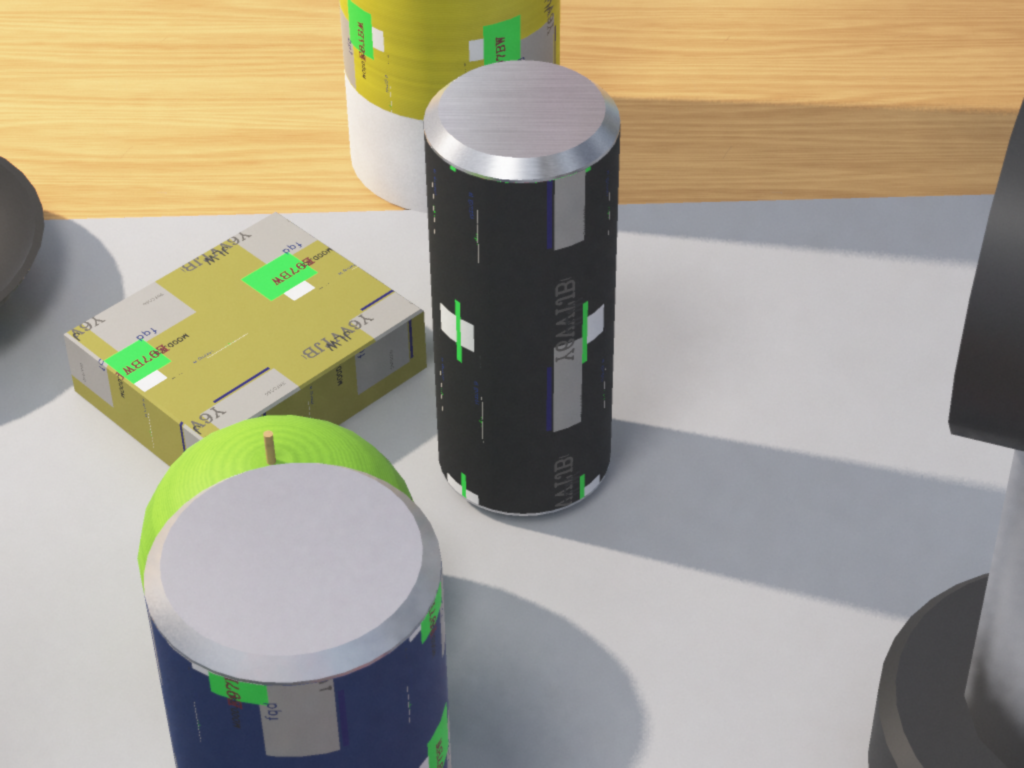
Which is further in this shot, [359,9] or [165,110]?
[165,110]

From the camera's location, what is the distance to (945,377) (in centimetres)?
70.3

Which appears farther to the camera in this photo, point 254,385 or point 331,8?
point 331,8

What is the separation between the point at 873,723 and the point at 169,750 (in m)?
0.190

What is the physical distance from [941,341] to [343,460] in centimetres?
23.3

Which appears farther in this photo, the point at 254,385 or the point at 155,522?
the point at 254,385

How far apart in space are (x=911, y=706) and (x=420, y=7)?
28.7 centimetres

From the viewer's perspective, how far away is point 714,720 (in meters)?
0.601

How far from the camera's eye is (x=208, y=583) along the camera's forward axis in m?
0.476

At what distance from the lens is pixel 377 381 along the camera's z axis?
69.2 cm

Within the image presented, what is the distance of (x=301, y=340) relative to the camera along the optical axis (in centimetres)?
68.0

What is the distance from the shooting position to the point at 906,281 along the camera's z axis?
2.424 ft

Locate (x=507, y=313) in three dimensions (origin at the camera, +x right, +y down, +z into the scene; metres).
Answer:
(-0.001, -0.019, 0.600)

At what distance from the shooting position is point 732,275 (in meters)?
0.742

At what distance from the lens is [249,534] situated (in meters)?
0.487

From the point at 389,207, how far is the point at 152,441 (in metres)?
0.143

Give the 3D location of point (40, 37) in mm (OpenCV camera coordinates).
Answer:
(-184, -136, 854)

